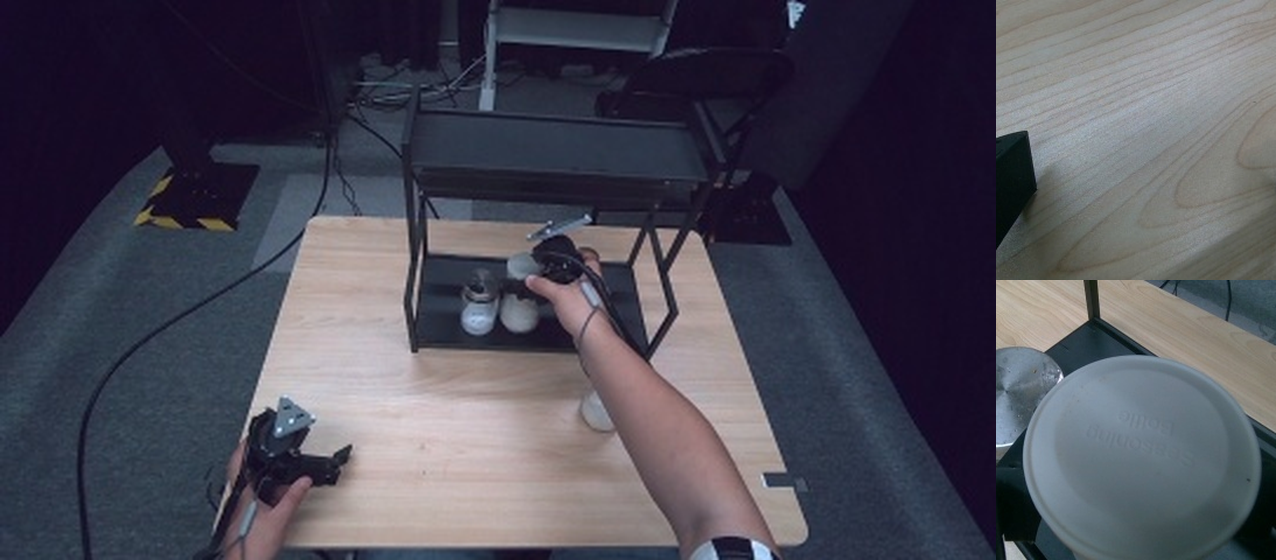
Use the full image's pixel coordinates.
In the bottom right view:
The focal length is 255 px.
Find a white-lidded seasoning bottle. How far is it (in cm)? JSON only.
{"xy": [1141, 455], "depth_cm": 7.0}
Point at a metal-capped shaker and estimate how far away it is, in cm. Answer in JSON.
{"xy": [1000, 397], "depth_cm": 10.7}
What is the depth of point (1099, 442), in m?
0.072
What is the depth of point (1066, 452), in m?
0.071
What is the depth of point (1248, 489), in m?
0.064
